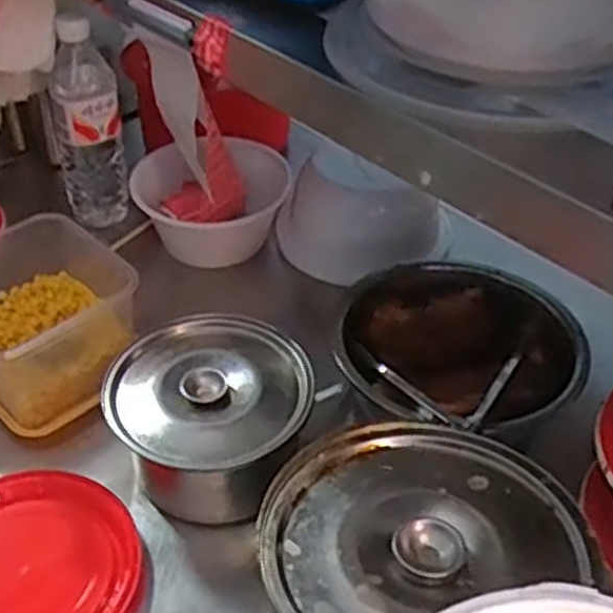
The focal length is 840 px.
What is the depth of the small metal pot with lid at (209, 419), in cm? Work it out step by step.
Opposite edges: (100, 403), (316, 403)
True size ~ 16.8 cm
Size in pixels = 316 - 100 = 216 px
Depth = focal length * true size / size in pixels = 840 * 16.8 / 216 = 65.3 cm
